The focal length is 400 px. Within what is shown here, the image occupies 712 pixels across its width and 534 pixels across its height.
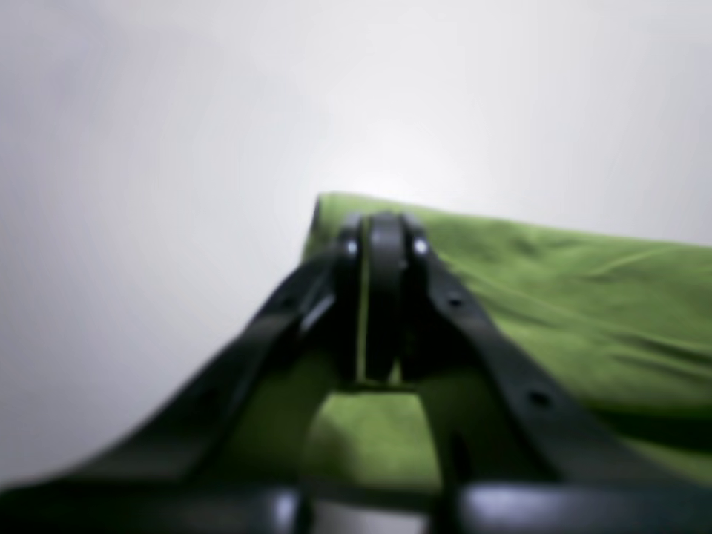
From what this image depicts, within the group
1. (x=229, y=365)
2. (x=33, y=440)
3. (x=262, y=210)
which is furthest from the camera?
(x=262, y=210)

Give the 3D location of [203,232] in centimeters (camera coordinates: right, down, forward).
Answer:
(-7.4, -1.7, 20.0)

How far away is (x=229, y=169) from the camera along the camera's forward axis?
0.724 feet

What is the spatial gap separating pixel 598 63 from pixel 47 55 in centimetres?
37.4

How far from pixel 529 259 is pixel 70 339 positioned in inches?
7.91

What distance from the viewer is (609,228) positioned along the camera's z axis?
208 millimetres

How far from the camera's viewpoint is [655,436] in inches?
5.80

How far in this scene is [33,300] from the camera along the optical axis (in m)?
0.18

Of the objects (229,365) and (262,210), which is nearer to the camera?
(229,365)

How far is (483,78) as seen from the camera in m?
0.27

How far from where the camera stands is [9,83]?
25.1 cm

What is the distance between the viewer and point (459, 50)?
0.935 feet

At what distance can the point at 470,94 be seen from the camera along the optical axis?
0.26 meters

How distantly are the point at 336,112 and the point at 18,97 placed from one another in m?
0.19

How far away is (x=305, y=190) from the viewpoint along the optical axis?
0.21m

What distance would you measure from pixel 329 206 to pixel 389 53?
142 millimetres

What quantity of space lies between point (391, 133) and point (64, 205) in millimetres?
176

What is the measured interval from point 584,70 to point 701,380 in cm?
22.7

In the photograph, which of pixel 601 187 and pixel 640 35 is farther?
pixel 640 35

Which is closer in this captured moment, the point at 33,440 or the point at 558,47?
the point at 33,440

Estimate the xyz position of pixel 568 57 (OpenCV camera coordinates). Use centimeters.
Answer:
(15.5, -15.2, 28.6)

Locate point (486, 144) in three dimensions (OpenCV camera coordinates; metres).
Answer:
(0.078, -0.073, 0.237)

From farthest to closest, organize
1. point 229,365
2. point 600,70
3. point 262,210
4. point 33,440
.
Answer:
point 600,70 > point 262,210 > point 33,440 > point 229,365
